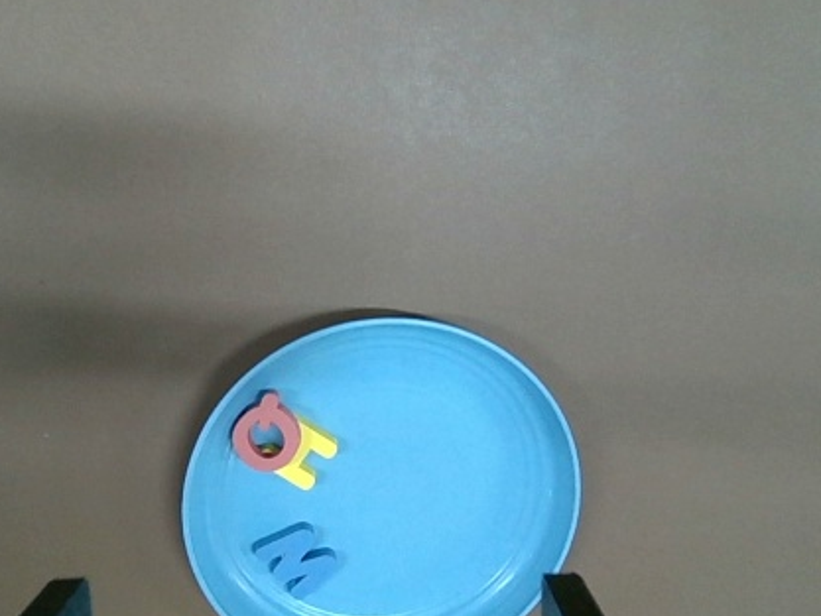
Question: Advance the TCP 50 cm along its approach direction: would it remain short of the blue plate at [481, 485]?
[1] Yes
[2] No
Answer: 2

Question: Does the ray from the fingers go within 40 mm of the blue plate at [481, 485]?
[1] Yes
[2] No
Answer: 2

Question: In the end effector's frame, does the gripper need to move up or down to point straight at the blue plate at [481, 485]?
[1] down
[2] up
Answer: 1

